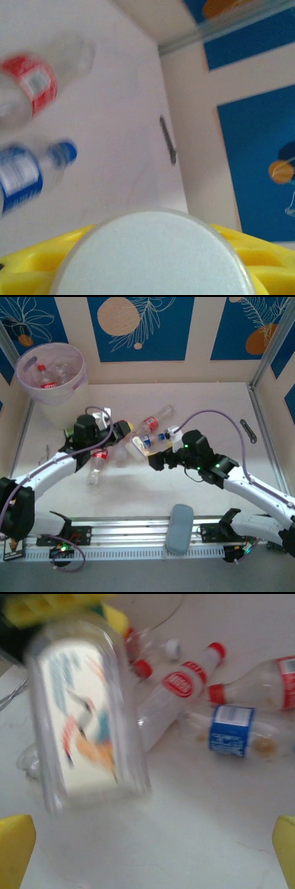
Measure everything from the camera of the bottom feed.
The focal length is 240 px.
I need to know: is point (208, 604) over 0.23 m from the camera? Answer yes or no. Yes
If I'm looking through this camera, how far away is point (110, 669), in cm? About 13.0 cm from the camera.
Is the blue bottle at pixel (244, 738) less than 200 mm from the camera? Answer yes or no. No
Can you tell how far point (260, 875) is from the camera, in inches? Depth: 9.1 in.
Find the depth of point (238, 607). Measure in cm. Roughly 42.9 cm from the viewpoint.
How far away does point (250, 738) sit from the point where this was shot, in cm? Its depth is about 24.7 cm.
